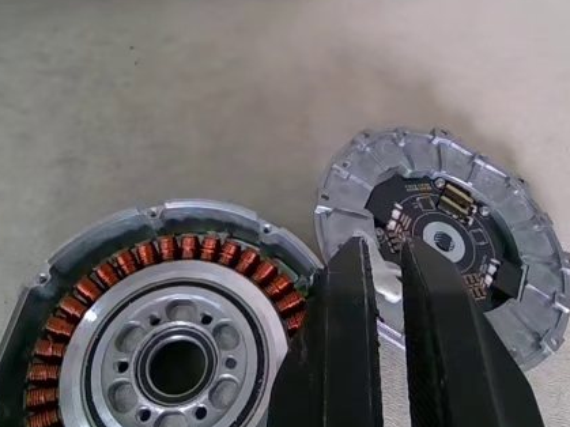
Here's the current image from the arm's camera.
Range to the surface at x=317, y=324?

Its depth is about 0.075 m.

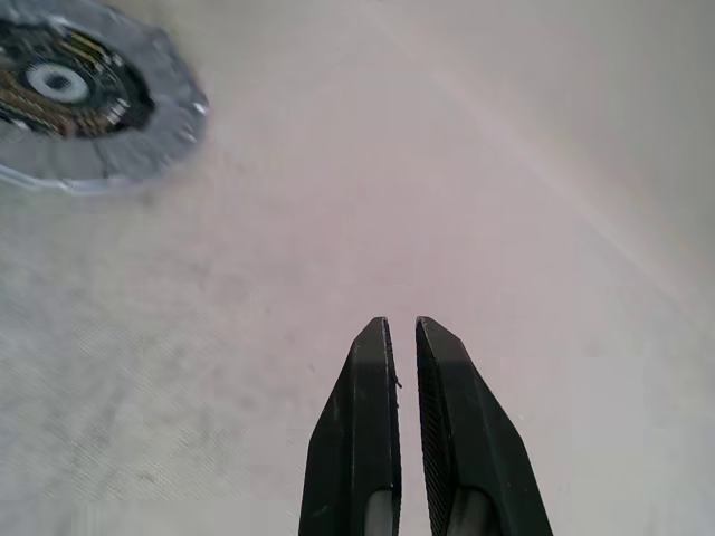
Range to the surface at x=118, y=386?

Its depth is about 0.138 m.

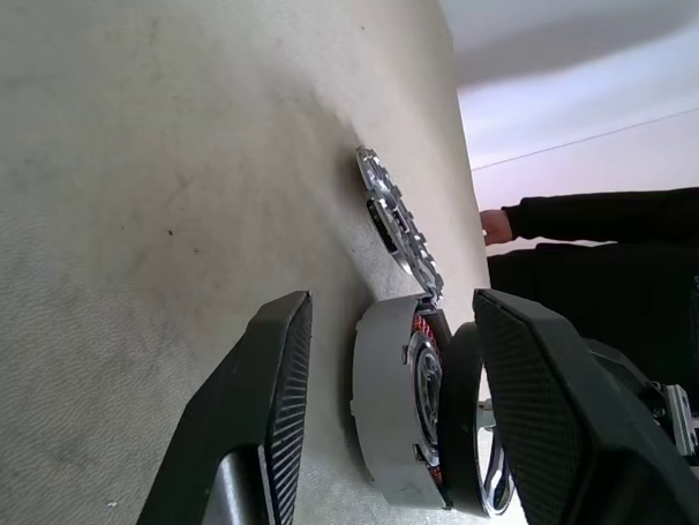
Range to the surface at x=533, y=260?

Its depth is about 0.892 m.

